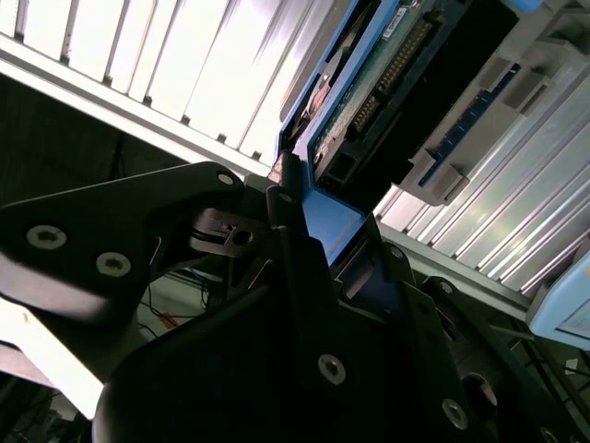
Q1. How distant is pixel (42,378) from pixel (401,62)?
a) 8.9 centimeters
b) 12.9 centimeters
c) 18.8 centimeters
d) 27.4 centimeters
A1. b)

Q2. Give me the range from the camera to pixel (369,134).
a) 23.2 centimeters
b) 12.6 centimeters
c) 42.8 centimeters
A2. b)

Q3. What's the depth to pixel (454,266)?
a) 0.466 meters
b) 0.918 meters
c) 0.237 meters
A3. a)

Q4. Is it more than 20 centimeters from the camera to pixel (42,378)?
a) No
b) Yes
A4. a)

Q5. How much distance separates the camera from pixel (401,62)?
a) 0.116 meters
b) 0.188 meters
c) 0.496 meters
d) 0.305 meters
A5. a)

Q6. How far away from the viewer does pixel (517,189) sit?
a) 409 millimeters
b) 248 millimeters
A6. a)

